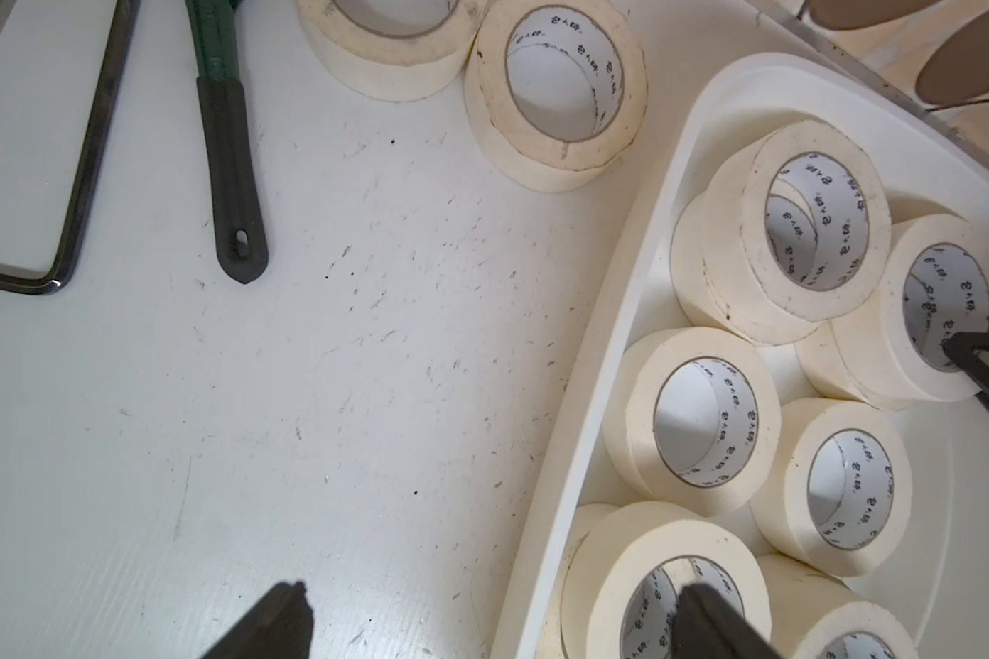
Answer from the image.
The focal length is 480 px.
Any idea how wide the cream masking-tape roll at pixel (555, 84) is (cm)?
12.2 cm
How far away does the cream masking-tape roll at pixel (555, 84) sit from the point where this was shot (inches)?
13.1 in
